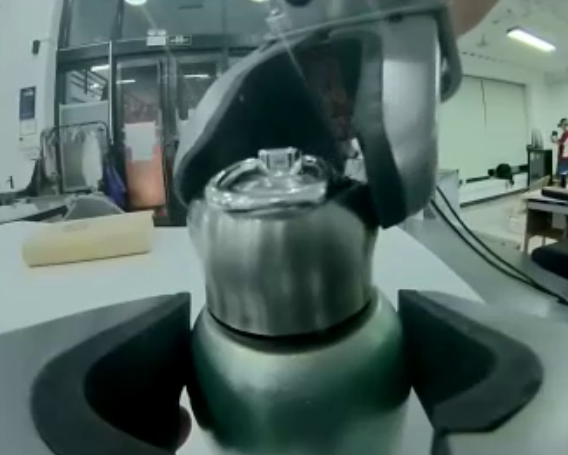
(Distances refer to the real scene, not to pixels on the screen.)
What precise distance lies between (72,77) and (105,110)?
749mm

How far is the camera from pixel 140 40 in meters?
2.755

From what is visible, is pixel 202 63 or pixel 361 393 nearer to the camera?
pixel 361 393

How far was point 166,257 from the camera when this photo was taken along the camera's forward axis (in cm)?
41.2

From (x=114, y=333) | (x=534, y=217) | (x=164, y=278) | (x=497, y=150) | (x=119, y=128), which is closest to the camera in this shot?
(x=114, y=333)

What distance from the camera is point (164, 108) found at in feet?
10.056

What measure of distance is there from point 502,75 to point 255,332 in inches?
251.98

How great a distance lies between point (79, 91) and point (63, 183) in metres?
1.273

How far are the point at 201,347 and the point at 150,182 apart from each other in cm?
360.9

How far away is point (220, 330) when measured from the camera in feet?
0.259

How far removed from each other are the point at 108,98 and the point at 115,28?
104.5cm

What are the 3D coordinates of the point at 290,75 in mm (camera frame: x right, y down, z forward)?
(3, -73, 113)

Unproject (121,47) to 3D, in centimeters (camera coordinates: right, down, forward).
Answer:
(-228.7, -232.4, 272.0)

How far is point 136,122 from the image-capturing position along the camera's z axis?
301.9 centimetres

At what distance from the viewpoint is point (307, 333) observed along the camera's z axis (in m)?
0.072

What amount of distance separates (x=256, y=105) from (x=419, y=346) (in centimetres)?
11.6

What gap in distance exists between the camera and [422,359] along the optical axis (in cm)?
7.9

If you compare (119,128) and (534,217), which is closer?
(534,217)

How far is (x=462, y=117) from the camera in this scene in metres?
3.814

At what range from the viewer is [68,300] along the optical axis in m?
0.275

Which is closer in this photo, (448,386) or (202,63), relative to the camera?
(448,386)

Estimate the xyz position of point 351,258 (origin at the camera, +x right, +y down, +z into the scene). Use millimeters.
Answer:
(18, 9, 69)

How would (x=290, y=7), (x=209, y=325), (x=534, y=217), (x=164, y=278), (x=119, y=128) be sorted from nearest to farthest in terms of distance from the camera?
(x=209, y=325) → (x=290, y=7) → (x=164, y=278) → (x=534, y=217) → (x=119, y=128)
